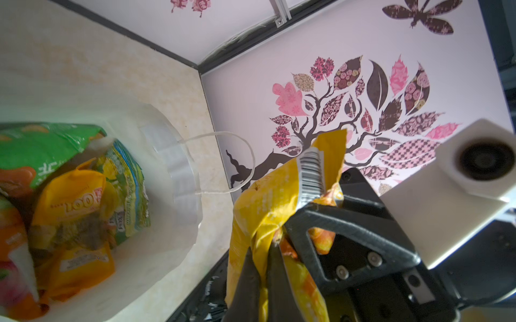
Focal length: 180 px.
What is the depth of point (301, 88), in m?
0.717
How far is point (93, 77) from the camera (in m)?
0.411
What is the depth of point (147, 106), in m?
0.239
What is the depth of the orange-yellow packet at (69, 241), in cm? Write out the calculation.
True span ≈ 14.4 cm
Endpoints: (63, 174), (75, 294)
Span in pixels = √((75 − 63)² + (294 − 174)²) = 121 px
Depth = focal length × true span / span in pixels = 180 × 14.4 / 121 = 21.4 cm
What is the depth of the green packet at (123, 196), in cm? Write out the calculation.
True span ≈ 12.6 cm
Endpoints: (112, 146), (132, 235)
Span in pixels = √((132 − 112)² + (235 − 146)²) = 91 px
Depth = focal length × true span / span in pixels = 180 × 12.6 / 91 = 24.9 cm
